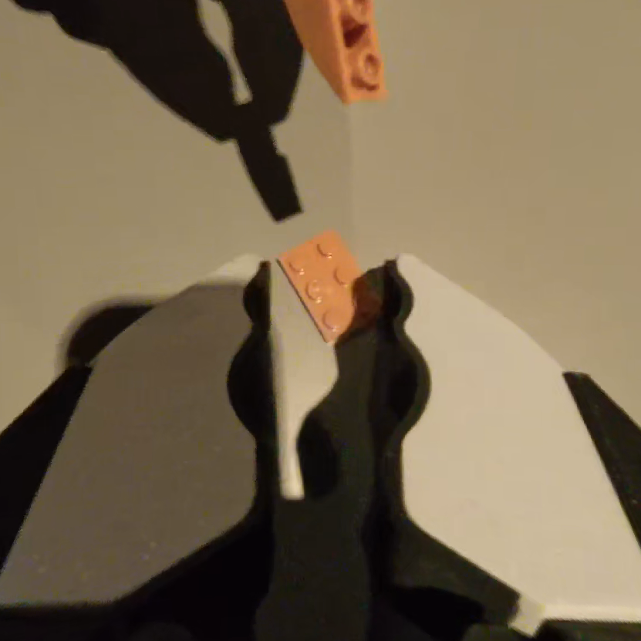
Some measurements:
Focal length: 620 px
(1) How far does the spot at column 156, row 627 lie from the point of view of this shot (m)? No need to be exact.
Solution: 0.06 m
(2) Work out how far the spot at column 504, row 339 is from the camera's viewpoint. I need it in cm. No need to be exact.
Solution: 10 cm
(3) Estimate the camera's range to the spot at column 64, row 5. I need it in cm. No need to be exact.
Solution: 16 cm
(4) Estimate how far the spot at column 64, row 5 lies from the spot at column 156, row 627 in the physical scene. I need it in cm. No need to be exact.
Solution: 16 cm
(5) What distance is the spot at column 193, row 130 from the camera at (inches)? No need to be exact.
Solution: 6 in
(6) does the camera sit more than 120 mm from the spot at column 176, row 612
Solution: No
